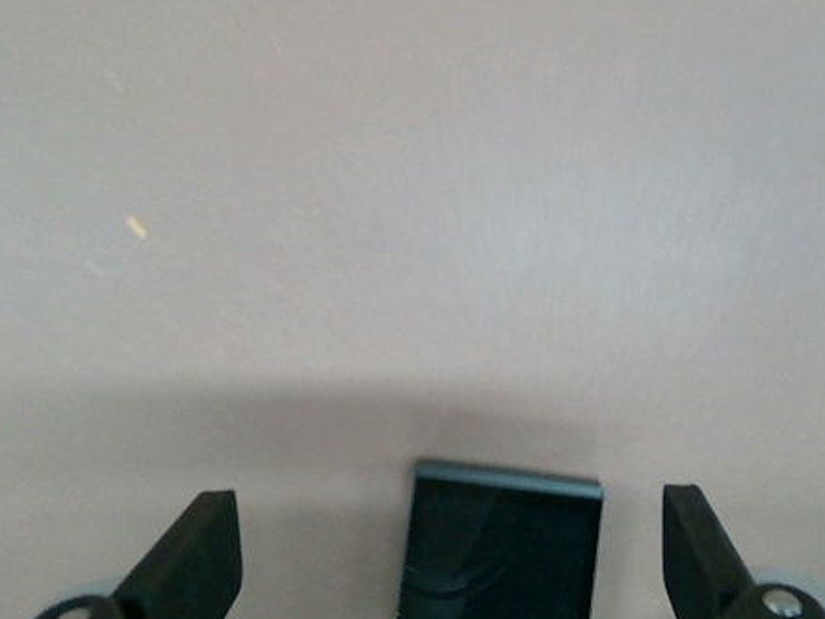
offset from gripper axis to the phone (centimeters; count left and up as positive): (-1, -8)
remaining TCP advance to the phone (centimeters): 10
